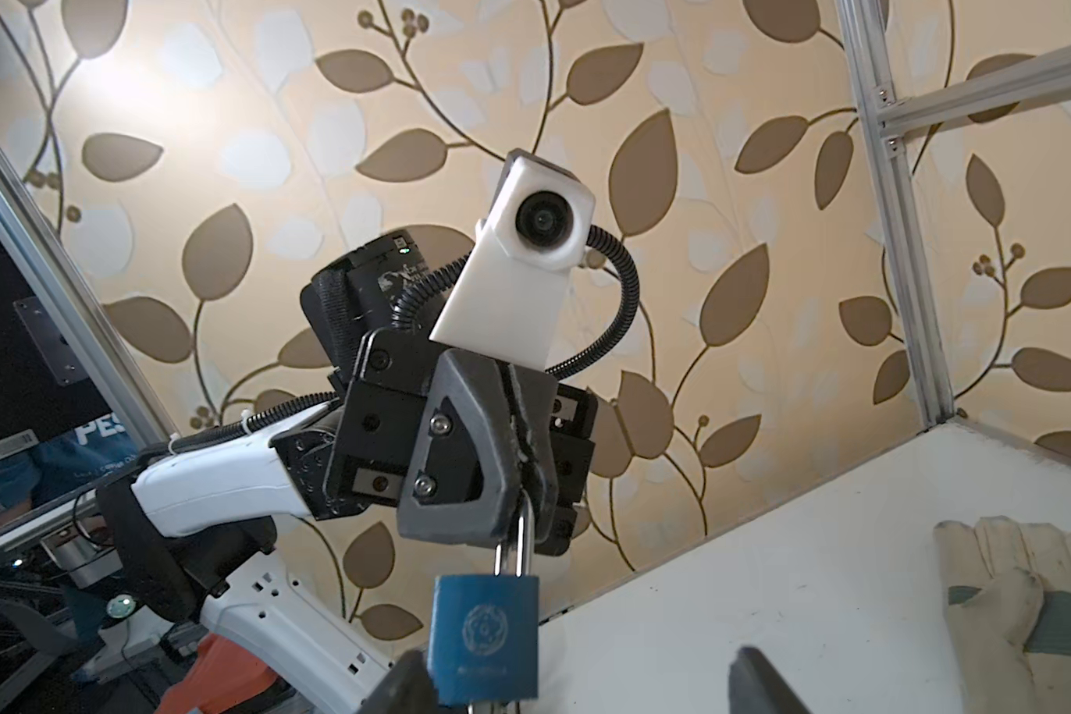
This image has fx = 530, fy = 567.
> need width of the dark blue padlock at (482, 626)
2.3 centimeters
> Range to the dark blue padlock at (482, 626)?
11.7 centimeters
